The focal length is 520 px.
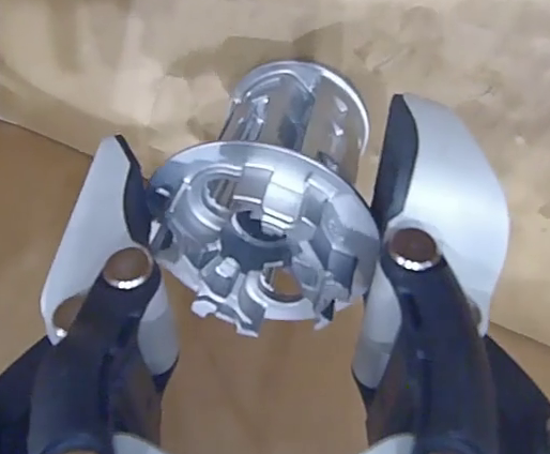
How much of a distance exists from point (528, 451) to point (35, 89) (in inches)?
6.75

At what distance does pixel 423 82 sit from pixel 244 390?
104 mm

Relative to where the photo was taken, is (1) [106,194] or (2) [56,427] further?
(1) [106,194]

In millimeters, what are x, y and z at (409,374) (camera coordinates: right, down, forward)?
(19, 21, 79)

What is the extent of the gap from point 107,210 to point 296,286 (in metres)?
0.044

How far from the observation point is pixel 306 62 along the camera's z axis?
14.2 centimetres

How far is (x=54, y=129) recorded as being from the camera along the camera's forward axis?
186 millimetres

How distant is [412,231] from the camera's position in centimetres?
8.9

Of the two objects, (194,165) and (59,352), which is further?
(194,165)

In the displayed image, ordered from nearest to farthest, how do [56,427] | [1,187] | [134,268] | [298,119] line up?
[56,427], [134,268], [298,119], [1,187]

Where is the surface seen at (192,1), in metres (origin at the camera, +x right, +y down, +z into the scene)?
(-0.025, -0.062, 0.137)

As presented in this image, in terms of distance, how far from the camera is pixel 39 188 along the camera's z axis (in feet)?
0.579

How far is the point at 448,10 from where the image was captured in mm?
125

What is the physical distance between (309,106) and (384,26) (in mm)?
32

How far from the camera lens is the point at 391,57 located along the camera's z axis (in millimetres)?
139

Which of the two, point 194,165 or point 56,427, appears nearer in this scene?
point 56,427

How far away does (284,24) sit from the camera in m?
0.137

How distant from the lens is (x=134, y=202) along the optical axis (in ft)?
0.350

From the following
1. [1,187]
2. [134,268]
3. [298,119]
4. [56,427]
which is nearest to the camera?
[56,427]

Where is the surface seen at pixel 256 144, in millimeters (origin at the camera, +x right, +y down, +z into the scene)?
(-5, -16, 102)

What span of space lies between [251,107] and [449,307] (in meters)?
0.067

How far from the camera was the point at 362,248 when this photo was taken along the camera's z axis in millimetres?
108

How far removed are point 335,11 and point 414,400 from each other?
0.098m
